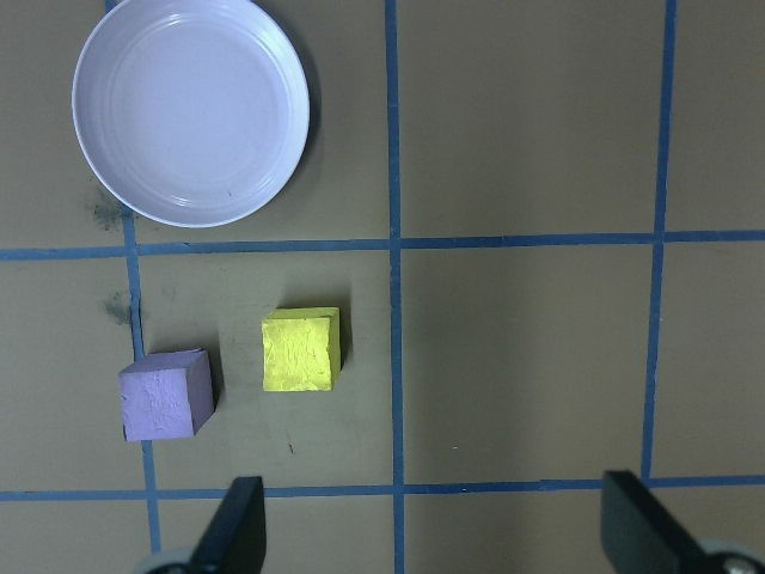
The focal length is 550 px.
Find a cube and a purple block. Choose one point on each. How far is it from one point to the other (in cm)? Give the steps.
Cube: at (301, 337), depth ≈ 45.8 cm
Purple block: at (165, 388), depth ≈ 46.2 cm
Offset across the image ≈ 12.2 cm
Depth offset = 46.2 - 45.8 = 0.4 cm
Total distance = √(offset across the image² + depth offset²) = √(12.2² + 0.4²) = 12.2 cm
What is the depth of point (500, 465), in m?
0.535
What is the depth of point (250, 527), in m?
0.130
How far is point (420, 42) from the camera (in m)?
0.481
